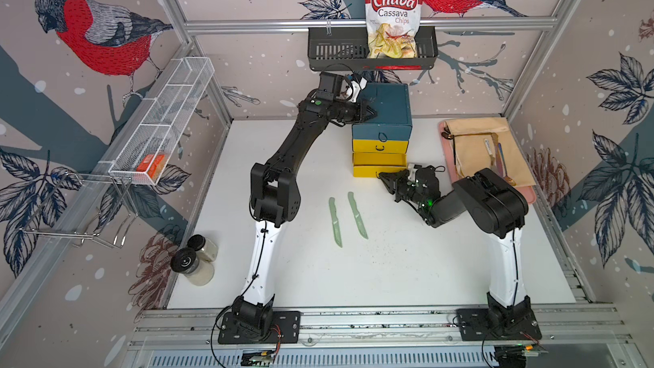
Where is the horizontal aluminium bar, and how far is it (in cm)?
(490, 25), 94.6 cm
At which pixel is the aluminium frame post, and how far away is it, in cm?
(171, 4), 87.4 cm
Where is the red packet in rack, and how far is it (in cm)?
(152, 164), 65.2 cm
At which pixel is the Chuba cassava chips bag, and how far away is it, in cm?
(393, 5), 83.5 cm
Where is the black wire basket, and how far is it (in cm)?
(330, 48), 95.8 cm
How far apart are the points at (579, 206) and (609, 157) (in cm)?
18.9
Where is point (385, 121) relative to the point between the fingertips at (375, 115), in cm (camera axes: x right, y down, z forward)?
2.7, 2.2, -2.0
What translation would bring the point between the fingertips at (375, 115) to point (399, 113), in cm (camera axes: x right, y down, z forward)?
7.6, -0.4, 0.3
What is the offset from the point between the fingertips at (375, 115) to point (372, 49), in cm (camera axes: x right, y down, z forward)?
-1.4, -19.9, -3.4
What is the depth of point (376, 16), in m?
0.85
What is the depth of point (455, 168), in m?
1.05
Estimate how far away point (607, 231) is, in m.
0.80
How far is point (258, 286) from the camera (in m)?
0.64
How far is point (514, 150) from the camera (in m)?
1.10
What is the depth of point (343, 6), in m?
0.94
